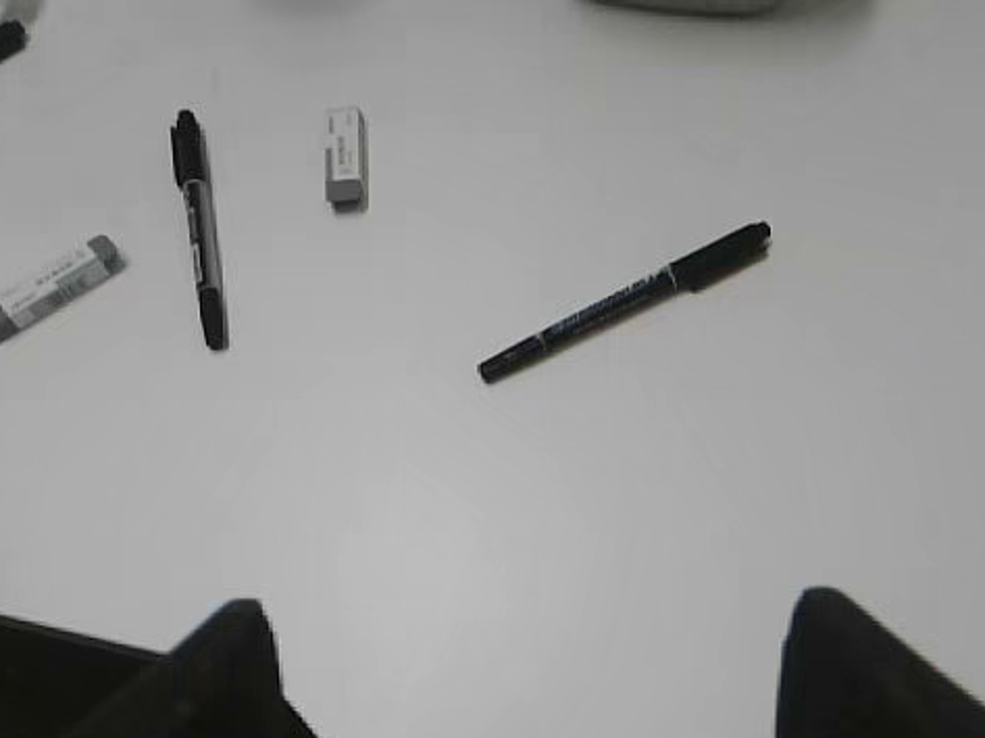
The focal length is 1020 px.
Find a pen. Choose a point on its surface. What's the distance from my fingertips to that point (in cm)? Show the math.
Where the fingertips would meet: at (532, 676), depth ~ 12.1 cm
Pen: at (623, 303), depth ~ 41.8 cm
Ahead = object depth - fingertip depth = 41.8 - 12.1 = 29.7 cm
Right of the fingertips ~ 3.4 cm
Down from the fingertips ~ -9.0 cm
Total distance = sqrt(ahead**2 + right**2 + down**2) = sqrt(29.7**2 + 3.4**2 + (-9.0)**2) = 31.2 cm
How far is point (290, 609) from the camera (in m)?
0.368
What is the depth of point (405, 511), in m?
0.384
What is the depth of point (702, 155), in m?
0.464
